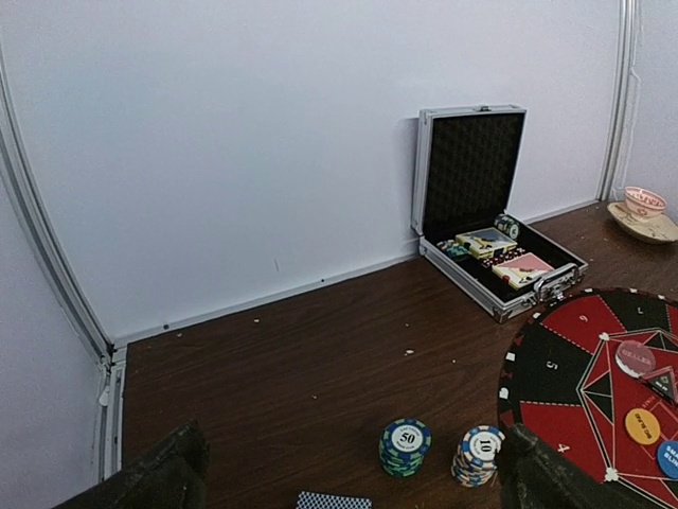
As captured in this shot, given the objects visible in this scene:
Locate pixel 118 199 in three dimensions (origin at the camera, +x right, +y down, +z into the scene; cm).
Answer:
(-30.0, -8.4, 39.2)

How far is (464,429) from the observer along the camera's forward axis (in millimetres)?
322

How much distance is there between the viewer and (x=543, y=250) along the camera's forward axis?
551 millimetres

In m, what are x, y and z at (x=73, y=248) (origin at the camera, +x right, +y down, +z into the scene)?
(-0.379, -0.022, 0.391)

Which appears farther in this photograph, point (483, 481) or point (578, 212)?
point (578, 212)

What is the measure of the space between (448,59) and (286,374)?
1.663 feet

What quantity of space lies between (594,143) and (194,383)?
974mm

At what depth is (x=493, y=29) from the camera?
0.47 m

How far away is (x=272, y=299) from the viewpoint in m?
0.52

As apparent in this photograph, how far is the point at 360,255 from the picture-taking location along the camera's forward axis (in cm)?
58.9

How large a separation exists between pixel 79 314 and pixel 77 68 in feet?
1.09

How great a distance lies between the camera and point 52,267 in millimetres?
366

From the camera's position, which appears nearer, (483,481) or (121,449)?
(483,481)

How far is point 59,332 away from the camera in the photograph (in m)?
0.35

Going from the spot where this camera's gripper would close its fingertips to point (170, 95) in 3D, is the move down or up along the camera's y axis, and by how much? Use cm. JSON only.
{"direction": "up", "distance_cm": 25.7}

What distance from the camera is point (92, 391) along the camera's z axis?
1.294ft

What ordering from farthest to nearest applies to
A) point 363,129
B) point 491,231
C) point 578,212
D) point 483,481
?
point 578,212 > point 491,231 > point 363,129 > point 483,481

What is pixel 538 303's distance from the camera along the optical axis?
0.46 m

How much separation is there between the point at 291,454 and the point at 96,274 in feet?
1.20

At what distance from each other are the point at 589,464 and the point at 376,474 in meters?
0.21

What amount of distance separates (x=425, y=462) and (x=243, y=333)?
0.29 m

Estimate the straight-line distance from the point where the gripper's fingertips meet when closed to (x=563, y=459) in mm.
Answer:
57

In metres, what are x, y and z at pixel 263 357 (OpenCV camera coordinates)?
(-0.107, 0.115, 0.426)

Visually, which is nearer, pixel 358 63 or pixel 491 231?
pixel 358 63

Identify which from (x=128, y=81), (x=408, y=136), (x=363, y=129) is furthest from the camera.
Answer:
(x=408, y=136)

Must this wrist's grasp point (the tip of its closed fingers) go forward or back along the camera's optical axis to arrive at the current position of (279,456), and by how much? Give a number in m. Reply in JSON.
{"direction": "forward", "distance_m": 0.218}

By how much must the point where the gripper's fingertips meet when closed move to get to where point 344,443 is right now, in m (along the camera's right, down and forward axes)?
(-0.005, 0.123, 0.228)
